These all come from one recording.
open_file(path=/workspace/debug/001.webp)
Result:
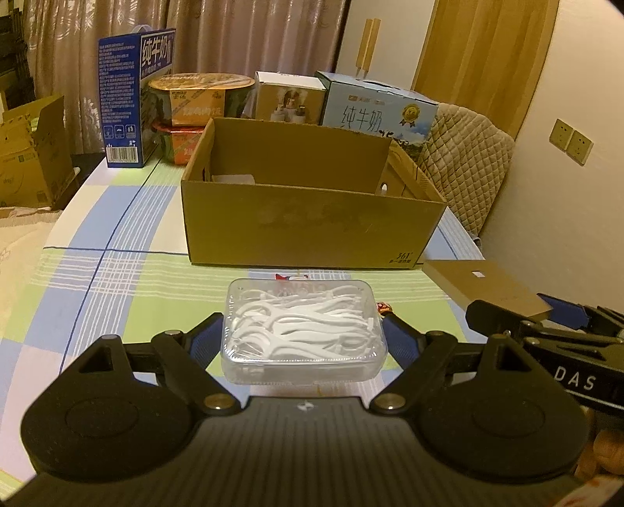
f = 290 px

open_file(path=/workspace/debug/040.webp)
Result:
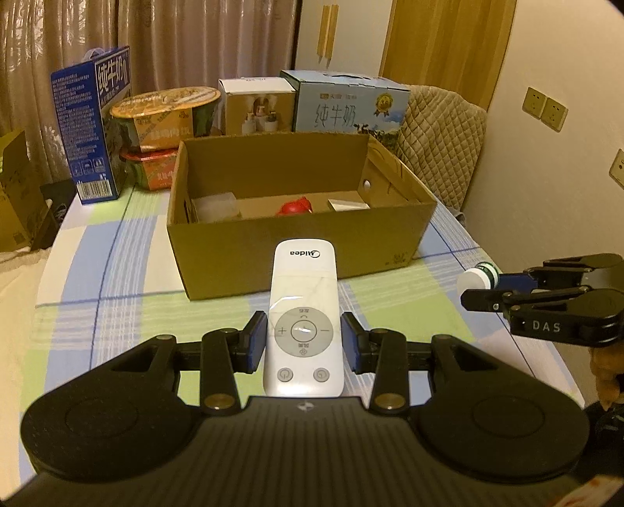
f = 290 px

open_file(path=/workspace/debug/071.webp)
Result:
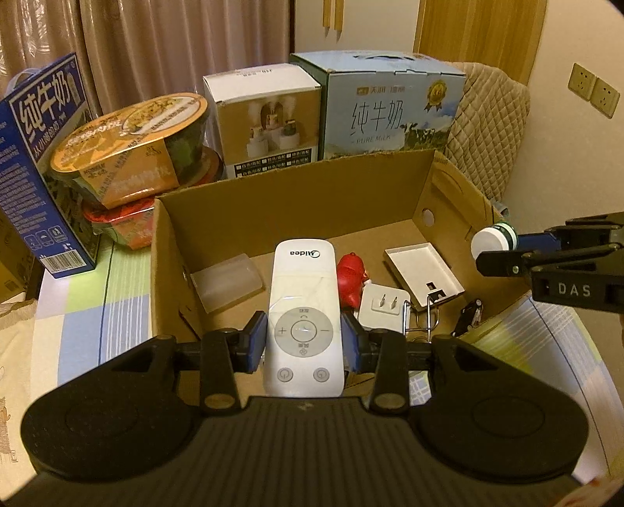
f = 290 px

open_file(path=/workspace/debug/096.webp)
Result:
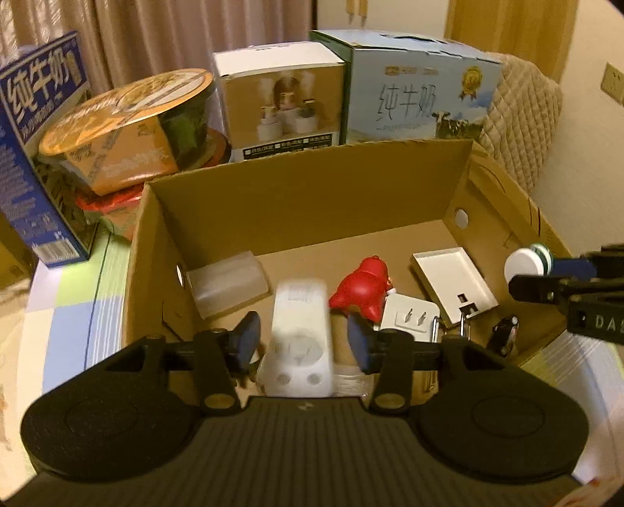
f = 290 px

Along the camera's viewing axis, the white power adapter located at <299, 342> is 209 millimeters out.
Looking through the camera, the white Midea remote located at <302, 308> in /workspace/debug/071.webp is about 155 millimeters away.
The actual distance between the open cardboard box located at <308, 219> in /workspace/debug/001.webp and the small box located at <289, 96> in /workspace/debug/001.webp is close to 304 millimeters.
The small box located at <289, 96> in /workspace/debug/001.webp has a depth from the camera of 500 millimeters.
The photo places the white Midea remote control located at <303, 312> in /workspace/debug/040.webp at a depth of 153 millimeters.
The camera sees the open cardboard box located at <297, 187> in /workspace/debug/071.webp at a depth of 302 millimeters.
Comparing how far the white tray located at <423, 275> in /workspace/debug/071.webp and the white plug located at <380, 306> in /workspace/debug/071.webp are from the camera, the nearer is the white plug.
